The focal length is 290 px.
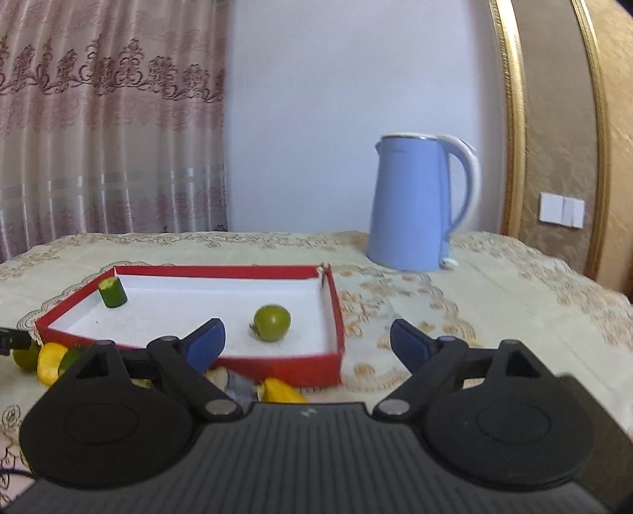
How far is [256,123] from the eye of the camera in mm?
1269

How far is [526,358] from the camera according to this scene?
0.219 feet

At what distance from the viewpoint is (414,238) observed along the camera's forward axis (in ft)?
1.527

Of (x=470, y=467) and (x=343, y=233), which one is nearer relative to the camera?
(x=470, y=467)

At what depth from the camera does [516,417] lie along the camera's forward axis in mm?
43

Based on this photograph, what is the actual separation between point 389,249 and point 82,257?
0.637 metres

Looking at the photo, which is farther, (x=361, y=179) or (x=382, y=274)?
(x=361, y=179)

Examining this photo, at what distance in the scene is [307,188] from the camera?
48.84 inches

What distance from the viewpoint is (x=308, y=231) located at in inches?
50.58

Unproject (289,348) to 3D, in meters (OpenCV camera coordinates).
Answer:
(-0.017, 0.093, 0.268)

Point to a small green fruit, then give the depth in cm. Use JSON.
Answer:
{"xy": [272, 322], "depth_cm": 26.6}

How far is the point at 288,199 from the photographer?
1.292 meters

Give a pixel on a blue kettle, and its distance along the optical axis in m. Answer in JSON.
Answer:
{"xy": [419, 203], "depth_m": 0.453}

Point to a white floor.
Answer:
(217, 313)

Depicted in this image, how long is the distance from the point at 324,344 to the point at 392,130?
0.956m

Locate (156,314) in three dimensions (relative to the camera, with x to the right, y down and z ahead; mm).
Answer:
(-181, 76, 316)

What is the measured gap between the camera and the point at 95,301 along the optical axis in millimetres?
320

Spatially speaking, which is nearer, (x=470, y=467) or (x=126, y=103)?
(x=470, y=467)

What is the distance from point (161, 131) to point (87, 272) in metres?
0.872

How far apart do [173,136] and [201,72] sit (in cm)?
35.3
